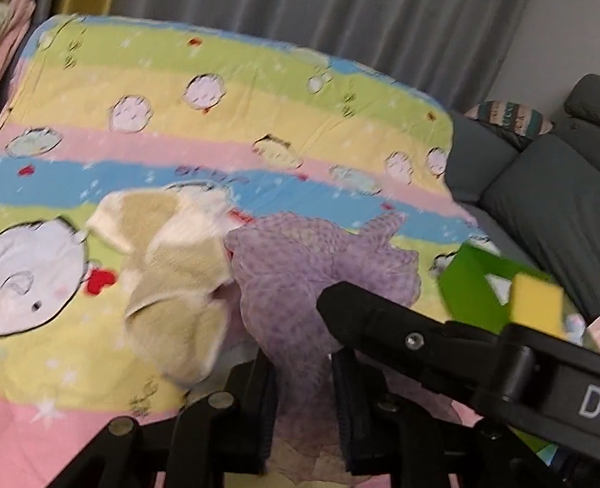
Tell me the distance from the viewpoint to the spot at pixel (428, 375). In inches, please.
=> 3.0 inches
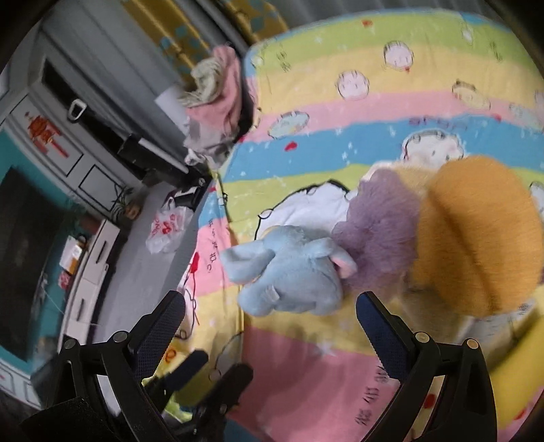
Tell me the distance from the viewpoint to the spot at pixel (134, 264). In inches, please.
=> 54.7 inches
